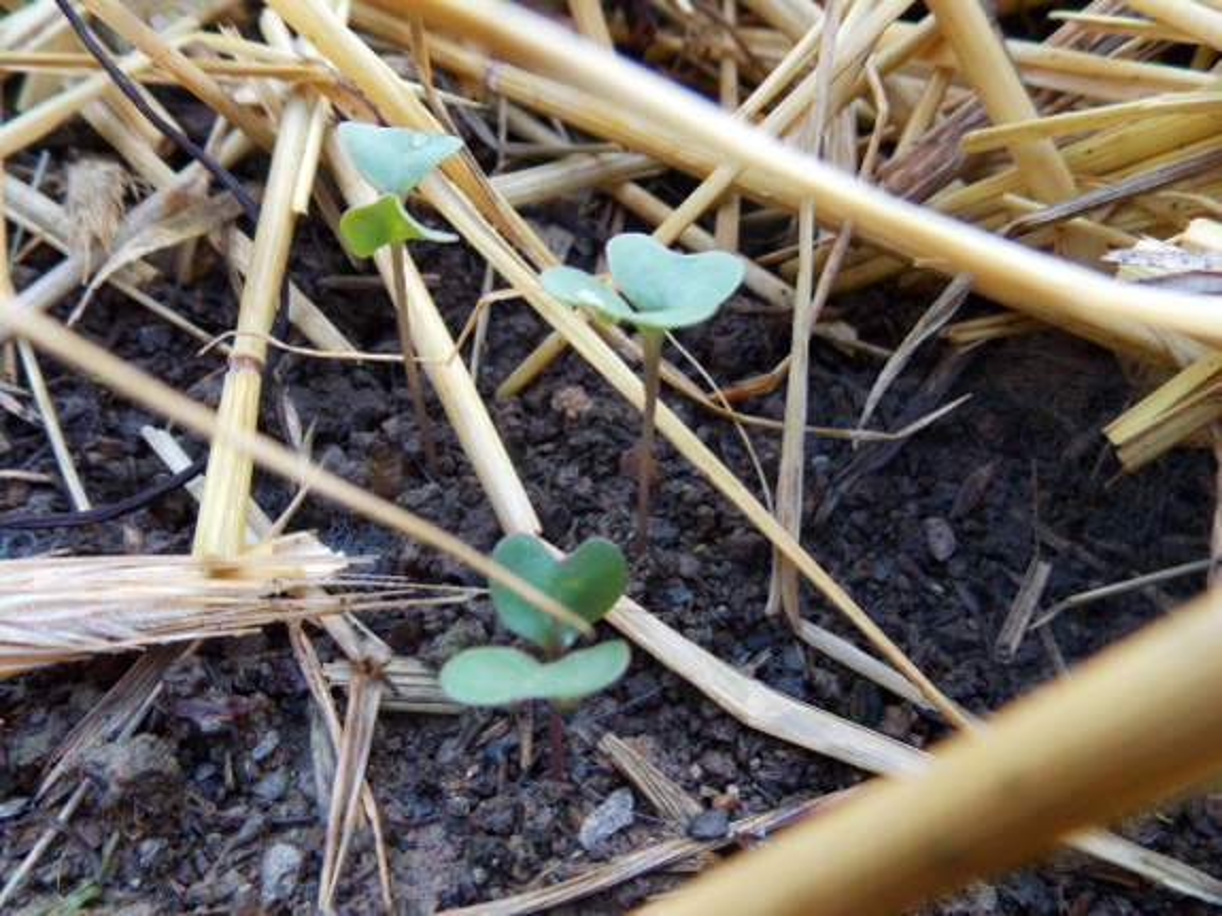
| greater camera distance (the dried grass blade at column 349, row 778, the surface at column 1131, row 83) | The surface at column 1131, row 83 |
| camera depth of the heart-shaped leaf at column 532, row 674 | 97 millimeters |
| distance the heart-shaped leaf at column 532, row 674 to the green seedling at column 398, row 224 | 46 millimeters |
| the dried plant stem at column 247, row 345 depth from viewpoint | 130 millimeters |
| the surface at column 285, row 589 z-depth | 118 millimeters |
